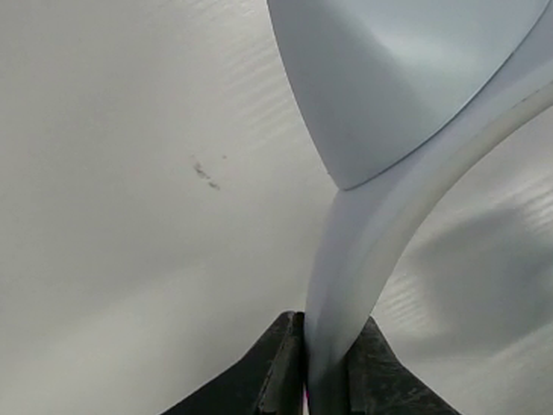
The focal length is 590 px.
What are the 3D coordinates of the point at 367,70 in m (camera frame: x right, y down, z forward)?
(0.015, -0.022, 0.098)

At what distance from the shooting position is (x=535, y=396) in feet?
0.874

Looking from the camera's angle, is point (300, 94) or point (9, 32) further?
point (9, 32)

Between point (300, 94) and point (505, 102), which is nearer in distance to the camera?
point (505, 102)

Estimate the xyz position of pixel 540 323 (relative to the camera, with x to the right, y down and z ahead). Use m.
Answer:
(0.123, 0.054, 0.262)

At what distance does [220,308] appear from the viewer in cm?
25.4

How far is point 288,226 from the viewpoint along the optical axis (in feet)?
0.824

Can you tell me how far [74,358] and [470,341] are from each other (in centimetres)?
17.3

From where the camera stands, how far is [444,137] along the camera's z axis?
0.096m

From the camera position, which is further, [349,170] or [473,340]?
[473,340]

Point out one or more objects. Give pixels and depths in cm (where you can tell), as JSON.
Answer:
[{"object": "pale band", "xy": [467, 115]}, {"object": "pointed cat ear", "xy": [384, 32], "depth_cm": 9.5}]

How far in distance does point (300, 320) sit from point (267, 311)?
12.1cm

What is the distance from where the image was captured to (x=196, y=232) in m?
0.249

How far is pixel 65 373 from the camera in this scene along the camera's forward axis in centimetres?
25.4

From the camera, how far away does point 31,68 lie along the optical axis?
239 mm

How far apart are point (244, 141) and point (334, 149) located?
5.33 inches

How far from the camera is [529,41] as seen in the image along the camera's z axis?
95 millimetres

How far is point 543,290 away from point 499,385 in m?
0.050
